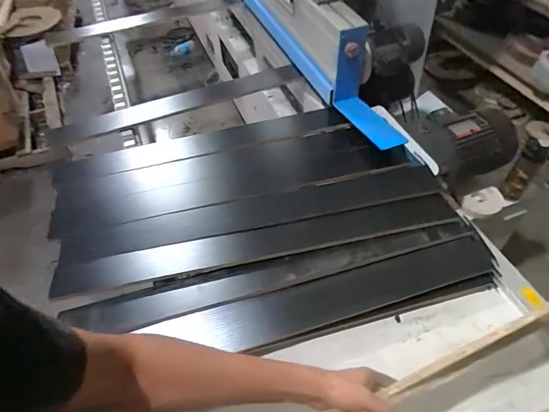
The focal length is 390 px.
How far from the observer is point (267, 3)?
140.4 cm

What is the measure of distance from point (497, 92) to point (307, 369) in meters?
2.364

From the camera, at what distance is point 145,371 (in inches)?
19.10

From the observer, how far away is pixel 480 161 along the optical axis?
122.7 centimetres

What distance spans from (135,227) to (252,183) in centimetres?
29.8

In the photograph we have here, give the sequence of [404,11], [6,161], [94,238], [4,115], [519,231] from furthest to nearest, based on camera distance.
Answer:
[6,161], [4,115], [519,231], [404,11], [94,238]

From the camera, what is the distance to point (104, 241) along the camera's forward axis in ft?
2.917

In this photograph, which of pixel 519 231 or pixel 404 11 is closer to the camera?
pixel 404 11

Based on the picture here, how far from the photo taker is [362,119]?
1.117 meters

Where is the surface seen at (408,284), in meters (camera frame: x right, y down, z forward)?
(0.270, 0.160, 0.789)

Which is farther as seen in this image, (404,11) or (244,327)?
(404,11)

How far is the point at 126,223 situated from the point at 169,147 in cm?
26.4

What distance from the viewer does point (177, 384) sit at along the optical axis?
0.504 metres

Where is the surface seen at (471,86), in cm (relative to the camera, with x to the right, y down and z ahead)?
(122.2, -74.4, 242.0)

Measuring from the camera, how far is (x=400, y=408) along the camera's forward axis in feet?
2.318

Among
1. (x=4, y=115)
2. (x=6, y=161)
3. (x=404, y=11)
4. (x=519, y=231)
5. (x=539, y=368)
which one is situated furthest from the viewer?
(x=6, y=161)

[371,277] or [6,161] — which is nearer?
[371,277]

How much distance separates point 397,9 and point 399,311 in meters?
0.990

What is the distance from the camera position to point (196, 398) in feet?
1.701

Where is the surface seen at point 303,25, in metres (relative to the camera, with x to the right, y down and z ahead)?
(0.094, -0.587, 1.264)

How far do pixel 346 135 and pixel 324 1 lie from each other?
37.5 cm

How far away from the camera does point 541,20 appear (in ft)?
6.650

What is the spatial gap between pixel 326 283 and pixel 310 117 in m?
0.517
